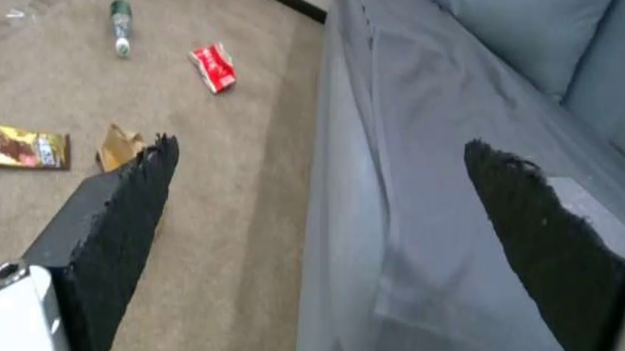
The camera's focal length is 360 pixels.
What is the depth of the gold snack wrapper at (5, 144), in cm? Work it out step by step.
Physical size ≈ 6.5 cm
Edges: (5, 166), (6, 126)
Apparent size = √((6 - 5)² + (166 - 126)²) = 40 px
Depth = focal length · physical size / apparent size = 360 · 6.5 / 40 = 58.5 cm
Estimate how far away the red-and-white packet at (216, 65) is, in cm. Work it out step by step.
Physical size ≈ 8.9 cm
Edges: (201, 74), (230, 57)
Apparent size = √((230 - 201)² + (74 - 57)²) = 34 px
Depth = focal length · physical size / apparent size = 360 · 8.9 / 34 = 94.2 cm
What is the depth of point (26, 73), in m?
0.745
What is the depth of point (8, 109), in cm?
66.4
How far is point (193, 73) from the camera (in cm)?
100.1
